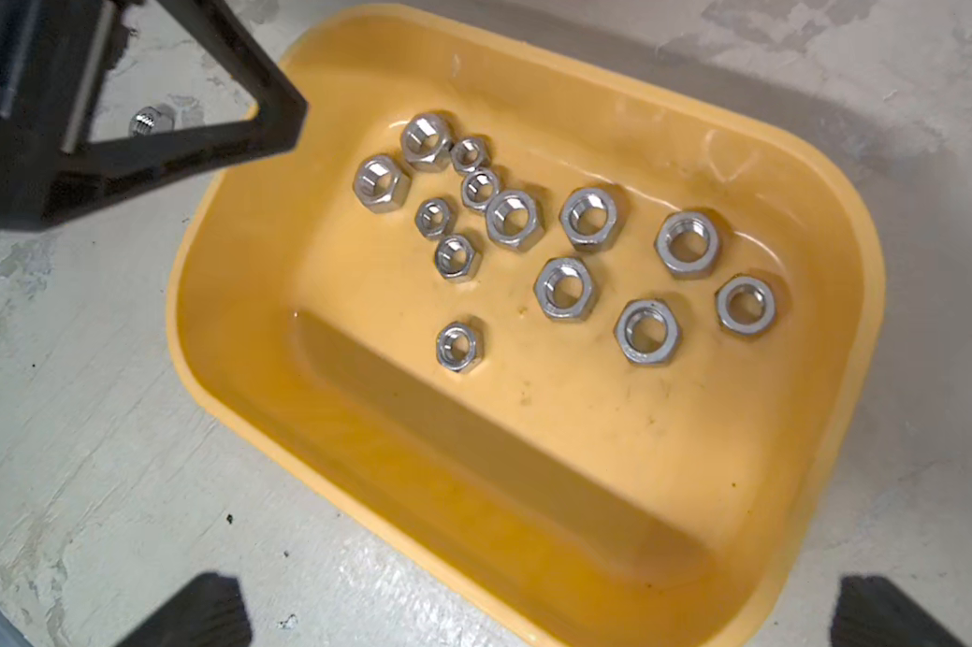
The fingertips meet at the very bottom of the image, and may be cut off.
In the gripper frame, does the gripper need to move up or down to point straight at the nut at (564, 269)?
Down
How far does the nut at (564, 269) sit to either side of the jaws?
0.9 centimeters right
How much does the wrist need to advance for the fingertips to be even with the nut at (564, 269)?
Approx. 17.7 centimeters
